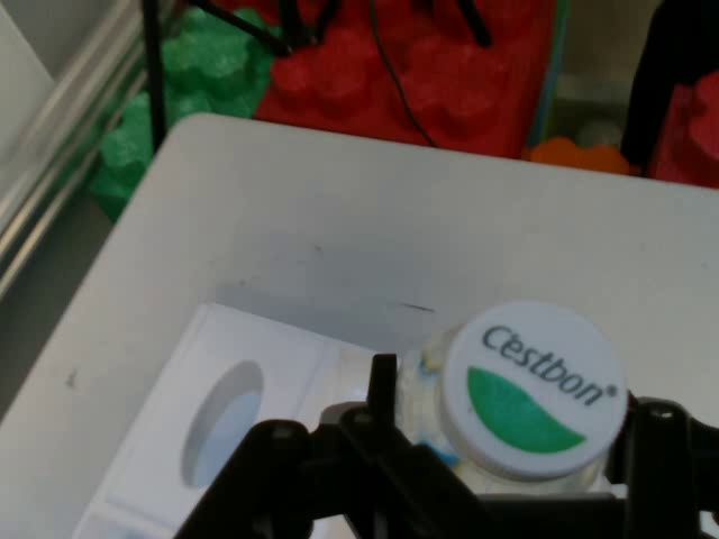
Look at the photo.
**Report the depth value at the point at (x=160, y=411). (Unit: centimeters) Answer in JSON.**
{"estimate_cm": 44.9}

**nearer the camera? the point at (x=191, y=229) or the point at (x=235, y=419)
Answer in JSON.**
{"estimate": "point at (x=235, y=419)"}

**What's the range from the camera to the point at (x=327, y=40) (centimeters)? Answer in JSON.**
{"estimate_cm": 81.8}

